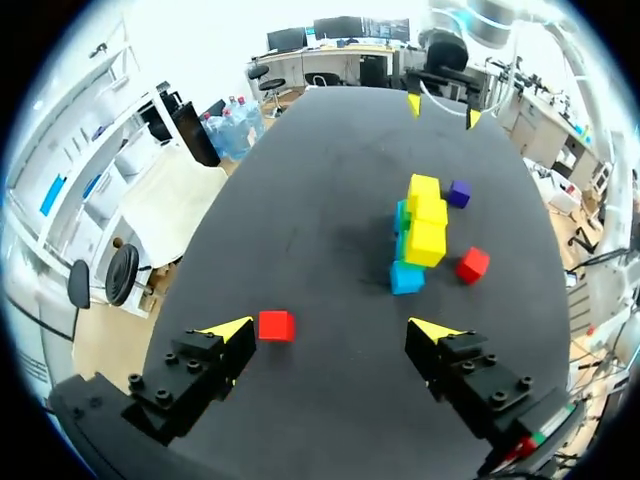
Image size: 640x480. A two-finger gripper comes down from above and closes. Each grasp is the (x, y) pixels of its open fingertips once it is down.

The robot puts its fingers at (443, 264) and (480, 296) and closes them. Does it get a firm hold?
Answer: No

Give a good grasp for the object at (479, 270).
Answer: [[453, 257], [483, 278]]

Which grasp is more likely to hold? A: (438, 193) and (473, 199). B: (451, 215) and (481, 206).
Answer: A

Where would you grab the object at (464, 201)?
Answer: [[441, 191], [471, 202]]

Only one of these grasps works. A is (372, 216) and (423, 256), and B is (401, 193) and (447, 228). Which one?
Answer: B

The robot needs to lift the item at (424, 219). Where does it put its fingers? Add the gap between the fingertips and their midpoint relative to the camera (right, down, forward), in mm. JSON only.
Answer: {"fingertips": [[394, 224], [447, 230]], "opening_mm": 60, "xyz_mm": [98, -18, 207]}

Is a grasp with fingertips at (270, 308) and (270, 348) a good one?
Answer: Yes

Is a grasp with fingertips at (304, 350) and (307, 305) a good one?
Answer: No

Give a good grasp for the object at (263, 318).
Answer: [[258, 328], [303, 328]]

